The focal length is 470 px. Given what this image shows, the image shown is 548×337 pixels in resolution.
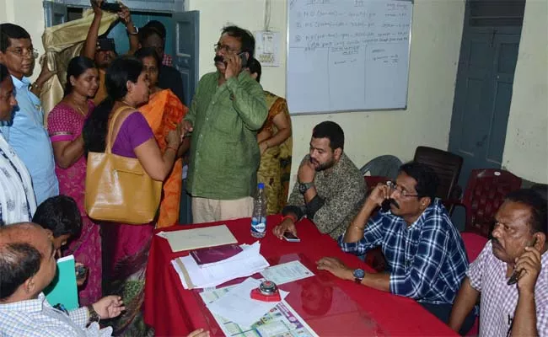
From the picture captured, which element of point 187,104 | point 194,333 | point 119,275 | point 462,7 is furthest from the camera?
point 462,7

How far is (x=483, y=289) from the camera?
75.6 inches

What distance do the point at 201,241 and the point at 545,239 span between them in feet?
4.80

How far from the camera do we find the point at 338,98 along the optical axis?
4.58 meters

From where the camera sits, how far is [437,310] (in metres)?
2.19

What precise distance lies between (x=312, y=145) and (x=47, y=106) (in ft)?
6.10

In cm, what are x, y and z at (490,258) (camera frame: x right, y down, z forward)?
(87, 36, 191)

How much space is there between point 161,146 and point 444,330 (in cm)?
192

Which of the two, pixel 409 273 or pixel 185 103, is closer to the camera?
pixel 409 273

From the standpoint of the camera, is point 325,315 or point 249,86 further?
point 249,86

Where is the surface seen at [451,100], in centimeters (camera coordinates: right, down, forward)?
(192, -73, 512)

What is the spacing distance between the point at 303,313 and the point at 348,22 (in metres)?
3.35

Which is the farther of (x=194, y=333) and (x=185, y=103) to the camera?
(x=185, y=103)

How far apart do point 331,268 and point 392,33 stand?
130 inches

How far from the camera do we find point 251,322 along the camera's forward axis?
5.33ft

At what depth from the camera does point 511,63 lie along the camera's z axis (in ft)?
14.0

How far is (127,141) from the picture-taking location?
7.65 feet

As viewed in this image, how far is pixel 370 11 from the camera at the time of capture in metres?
4.49

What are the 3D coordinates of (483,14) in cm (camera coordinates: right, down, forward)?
(204, -150, 460)

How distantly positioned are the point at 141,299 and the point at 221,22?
241 cm

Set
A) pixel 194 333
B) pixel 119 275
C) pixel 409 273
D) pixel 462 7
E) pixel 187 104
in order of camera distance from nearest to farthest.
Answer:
pixel 194 333 → pixel 409 273 → pixel 119 275 → pixel 187 104 → pixel 462 7

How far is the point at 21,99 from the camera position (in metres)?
2.49

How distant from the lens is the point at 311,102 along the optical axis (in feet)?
14.6
